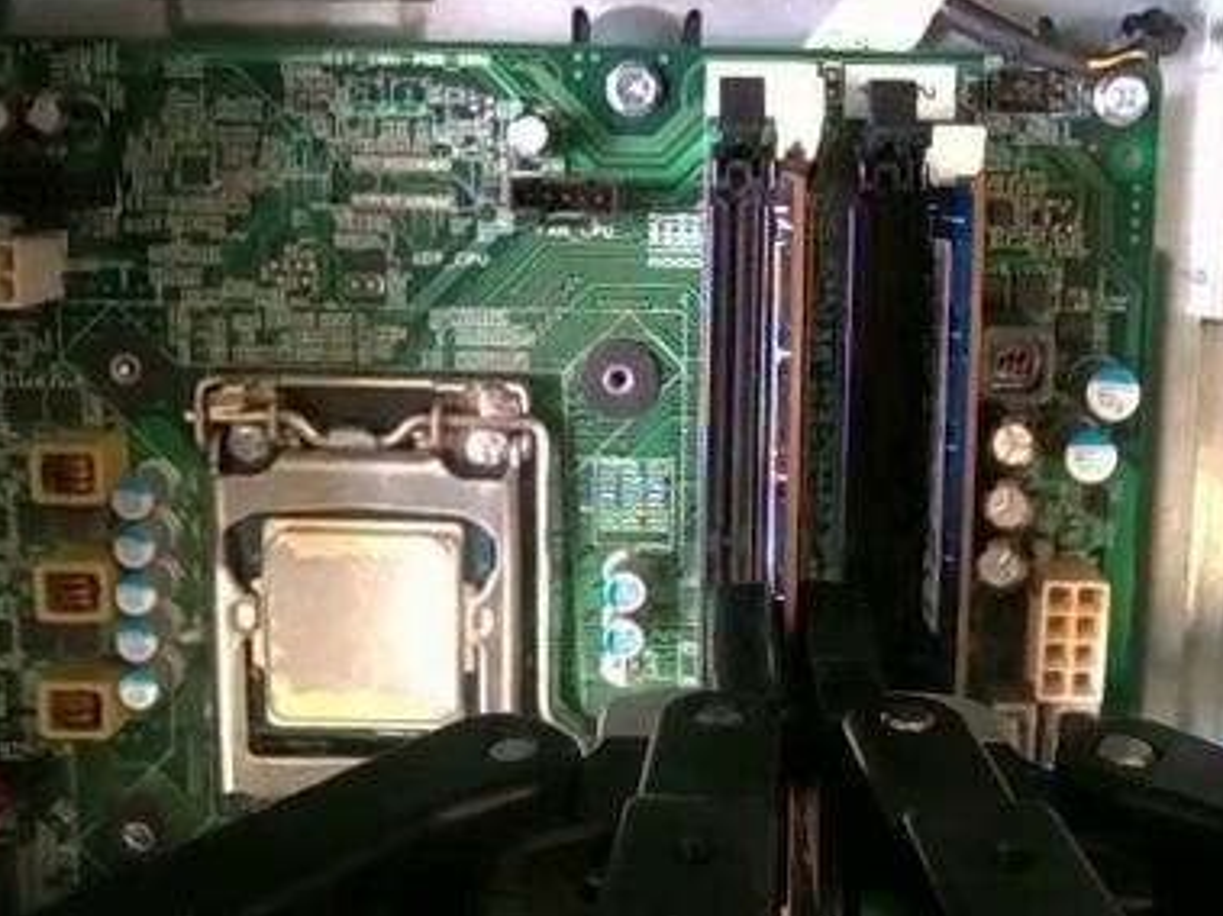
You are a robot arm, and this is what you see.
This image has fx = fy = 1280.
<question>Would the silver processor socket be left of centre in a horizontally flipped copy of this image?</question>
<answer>No.</answer>
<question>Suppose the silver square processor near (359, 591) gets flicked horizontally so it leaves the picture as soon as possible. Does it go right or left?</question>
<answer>Left.</answer>
